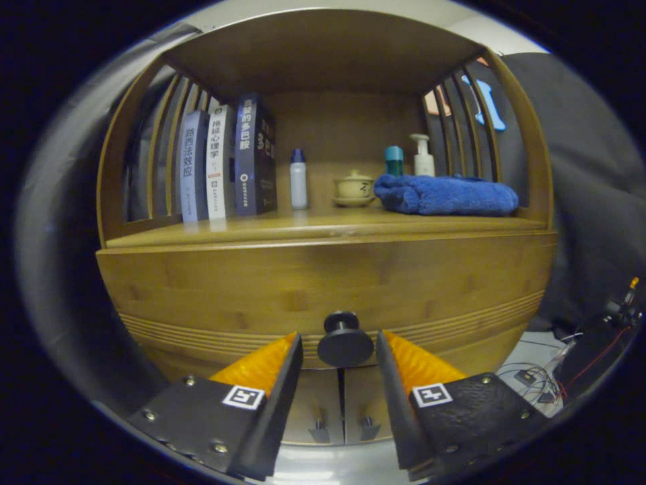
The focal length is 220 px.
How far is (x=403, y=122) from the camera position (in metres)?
0.465

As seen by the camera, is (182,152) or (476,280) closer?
(476,280)

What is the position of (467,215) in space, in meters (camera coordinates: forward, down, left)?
(0.223, -0.040, -0.172)

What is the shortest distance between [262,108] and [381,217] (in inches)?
13.54

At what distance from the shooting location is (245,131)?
1.045ft

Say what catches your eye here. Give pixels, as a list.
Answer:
- textured black plate [479,407]

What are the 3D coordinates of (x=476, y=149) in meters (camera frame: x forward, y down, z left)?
(0.293, -0.200, -0.271)

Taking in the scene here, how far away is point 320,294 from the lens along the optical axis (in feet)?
0.526

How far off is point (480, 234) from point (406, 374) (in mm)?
151

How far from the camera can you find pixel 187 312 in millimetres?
163

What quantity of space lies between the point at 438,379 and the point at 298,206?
0.387m

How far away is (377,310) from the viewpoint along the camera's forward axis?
16.4 cm

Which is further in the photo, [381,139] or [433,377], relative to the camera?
[381,139]

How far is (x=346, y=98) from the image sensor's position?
45.0cm

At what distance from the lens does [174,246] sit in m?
0.161

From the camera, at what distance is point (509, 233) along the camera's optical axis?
15.9 cm

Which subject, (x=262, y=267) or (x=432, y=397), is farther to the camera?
(x=262, y=267)

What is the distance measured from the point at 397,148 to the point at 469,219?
10.75 inches
